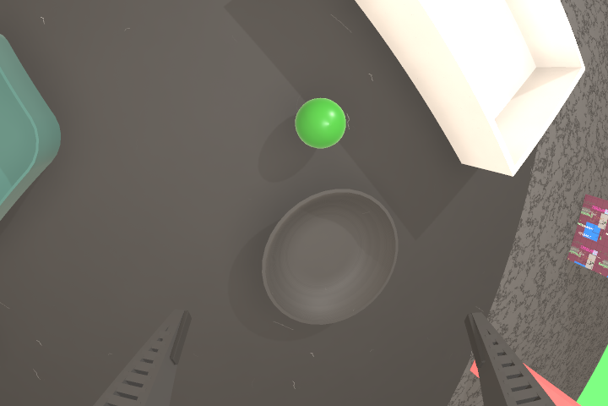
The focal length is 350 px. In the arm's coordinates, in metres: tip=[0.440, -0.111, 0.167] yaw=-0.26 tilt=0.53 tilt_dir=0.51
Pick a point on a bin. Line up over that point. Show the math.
Bin: at (502, 61)
Where the gripper would land: (237, 188)
Offset right in the image ≈ 0.318 m
Offset up in the image ≈ 0.138 m
Image right, in the arm's axes = (cos(yaw), sin(yaw)) = (cos(-0.26), sin(-0.26)) = (0.966, -0.257)
Image up, in the arm's axes = (-sin(yaw), cos(yaw)) = (0.257, 0.966)
Move = offset right × image right + offset up × image up = 0.318 × (0.966, -0.257) + 0.138 × (0.257, 0.966) = (0.343, 0.052) m
Target = tip + move = (0.440, -0.111) + (0.343, 0.052) = (0.783, -0.059) m
Length of the move = √(0.343² + 0.052²) = 0.347 m
Lined up before moving (within 0.02 m)? 0.347 ≥ 0.02, so no
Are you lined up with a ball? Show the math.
Ball: at (320, 123)
Where the gripper would land: (237, 188)
Offset right in the image ≈ 0.061 m
Offset up in the image ≈ 0.055 m
Image right, in the arm's axes = (cos(yaw), sin(yaw)) = (cos(-0.26), sin(-0.26)) = (0.966, -0.257)
Image up, in the arm's axes = (-sin(yaw), cos(yaw)) = (0.257, 0.966)
Move = offset right × image right + offset up × image up = 0.061 × (0.966, -0.257) + 0.055 × (0.257, 0.966) = (0.073, 0.037) m
Target = tip + move = (0.440, -0.111) + (0.073, 0.037) = (0.513, -0.074) m
Length of the move = √(0.073² + 0.037²) = 0.082 m
Lined up (within 0.02 m)? 0.082 ≥ 0.02, so no
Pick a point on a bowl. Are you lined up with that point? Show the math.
Bowl: at (329, 256)
Where the gripper would land: (237, 188)
Offset right in the image ≈ 0.085 m
Offset up in the image ≈ -0.077 m
Image right, in the arm's axes = (cos(yaw), sin(yaw)) = (cos(-0.26), sin(-0.26)) = (0.966, -0.257)
Image up, in the arm's axes = (-sin(yaw), cos(yaw)) = (0.257, 0.966)
Move = offset right × image right + offset up × image up = 0.085 × (0.966, -0.257) + (-0.077) × (0.257, 0.966) = (0.062, -0.096) m
Target = tip + move = (0.440, -0.111) + (0.062, -0.096) = (0.502, -0.207) m
Length of the move = √(0.062² + (-0.096)²) = 0.114 m
Lined up (within 0.02 m)? 0.114 ≥ 0.02, so no
